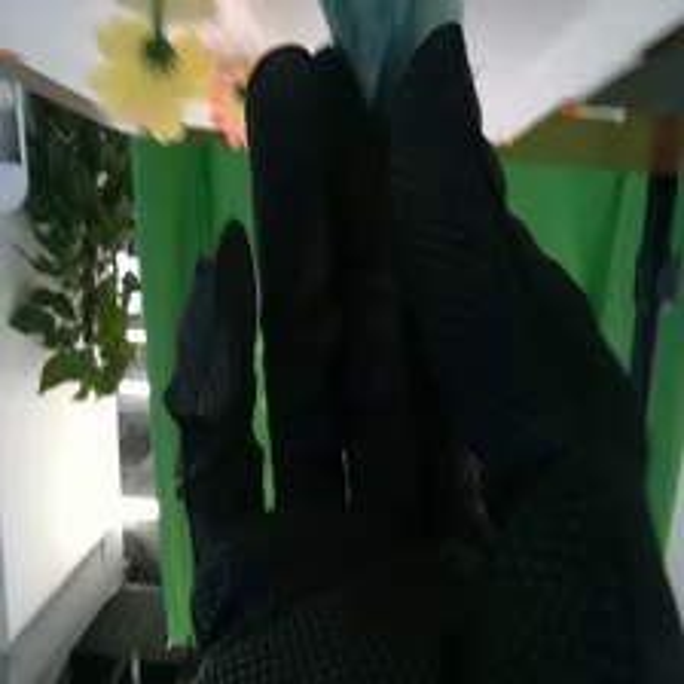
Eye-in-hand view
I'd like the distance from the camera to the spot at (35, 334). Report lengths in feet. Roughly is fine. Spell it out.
Seven feet
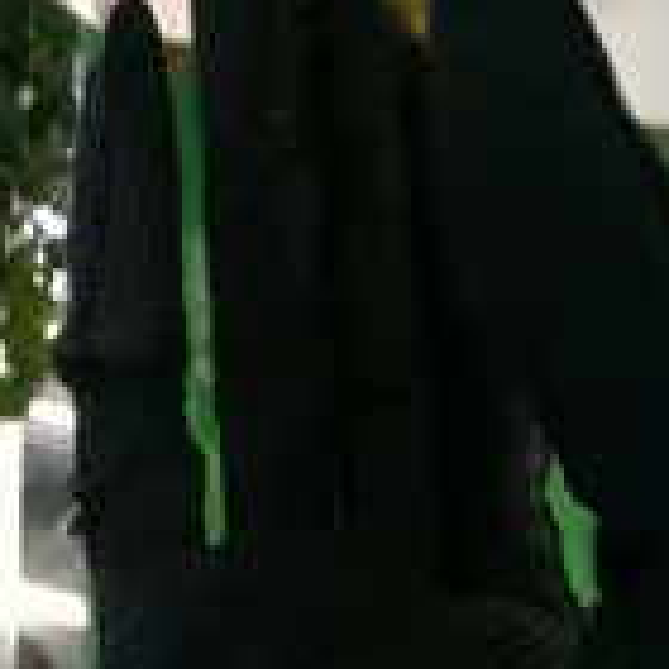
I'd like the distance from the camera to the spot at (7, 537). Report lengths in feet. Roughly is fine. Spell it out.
Eleven feet
